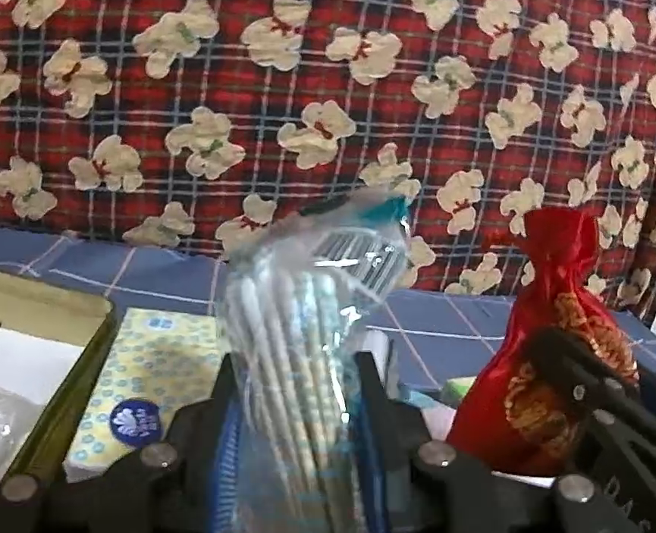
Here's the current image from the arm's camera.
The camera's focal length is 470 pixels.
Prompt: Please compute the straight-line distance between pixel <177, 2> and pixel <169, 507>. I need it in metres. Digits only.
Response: 0.419

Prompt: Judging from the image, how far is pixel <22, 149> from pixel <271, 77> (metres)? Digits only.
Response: 0.262

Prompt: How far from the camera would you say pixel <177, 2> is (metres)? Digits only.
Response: 0.358

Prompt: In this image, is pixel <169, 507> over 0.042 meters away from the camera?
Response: Yes

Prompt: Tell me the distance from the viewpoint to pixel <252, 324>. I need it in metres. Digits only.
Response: 0.106

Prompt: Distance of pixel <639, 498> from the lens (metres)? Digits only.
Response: 0.078

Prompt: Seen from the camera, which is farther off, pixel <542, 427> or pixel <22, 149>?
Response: pixel <22, 149>

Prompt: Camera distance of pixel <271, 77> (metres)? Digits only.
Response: 0.412

